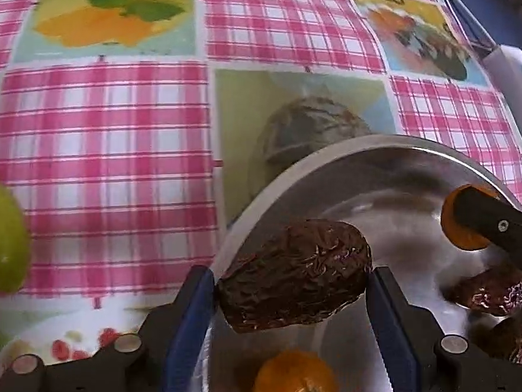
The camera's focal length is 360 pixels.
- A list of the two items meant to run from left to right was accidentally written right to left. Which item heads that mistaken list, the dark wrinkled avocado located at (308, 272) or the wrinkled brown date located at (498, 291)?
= the wrinkled brown date
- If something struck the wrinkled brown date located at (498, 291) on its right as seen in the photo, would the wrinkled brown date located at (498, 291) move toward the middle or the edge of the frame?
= the middle
